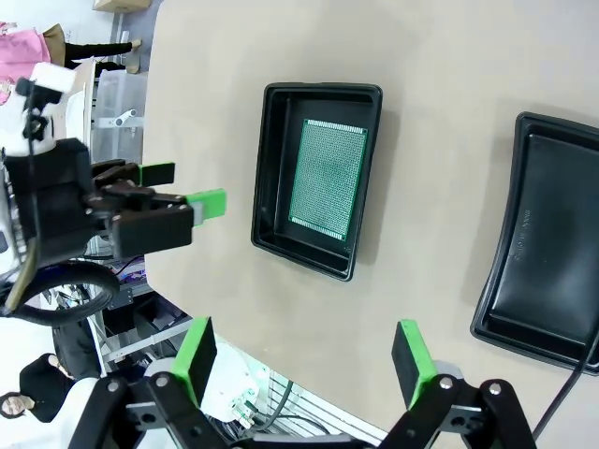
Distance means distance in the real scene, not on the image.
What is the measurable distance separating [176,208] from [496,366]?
12.53 inches

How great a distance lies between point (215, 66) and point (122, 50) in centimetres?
246.1

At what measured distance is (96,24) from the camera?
88.60 inches

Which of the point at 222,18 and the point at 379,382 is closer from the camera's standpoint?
the point at 379,382

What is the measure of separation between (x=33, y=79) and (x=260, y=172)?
0.879 ft

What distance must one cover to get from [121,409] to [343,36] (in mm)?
364

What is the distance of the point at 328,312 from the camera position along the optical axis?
0.388m

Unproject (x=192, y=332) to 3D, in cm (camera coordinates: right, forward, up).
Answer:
(-4.2, 12.3, -3.9)

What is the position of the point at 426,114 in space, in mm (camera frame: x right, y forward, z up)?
(117, 280, 110)

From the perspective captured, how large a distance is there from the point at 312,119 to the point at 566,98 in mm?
262

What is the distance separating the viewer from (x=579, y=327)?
8.44 inches

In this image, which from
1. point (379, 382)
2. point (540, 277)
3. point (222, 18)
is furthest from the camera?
point (222, 18)

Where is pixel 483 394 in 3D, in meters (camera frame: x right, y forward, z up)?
(0.058, 0.085, -0.050)

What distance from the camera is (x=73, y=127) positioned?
1.272 meters

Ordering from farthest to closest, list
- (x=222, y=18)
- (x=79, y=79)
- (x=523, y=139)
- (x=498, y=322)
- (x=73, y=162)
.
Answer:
(x=79, y=79) > (x=222, y=18) > (x=498, y=322) > (x=523, y=139) > (x=73, y=162)

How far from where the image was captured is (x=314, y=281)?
15.41 inches

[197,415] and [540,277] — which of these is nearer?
[197,415]

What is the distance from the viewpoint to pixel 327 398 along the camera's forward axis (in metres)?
0.411

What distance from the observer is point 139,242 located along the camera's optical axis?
20.4 cm

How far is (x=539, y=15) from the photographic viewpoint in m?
0.190

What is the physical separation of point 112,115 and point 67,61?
101.0 cm

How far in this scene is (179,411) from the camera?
8.1 cm

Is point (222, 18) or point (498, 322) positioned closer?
point (498, 322)
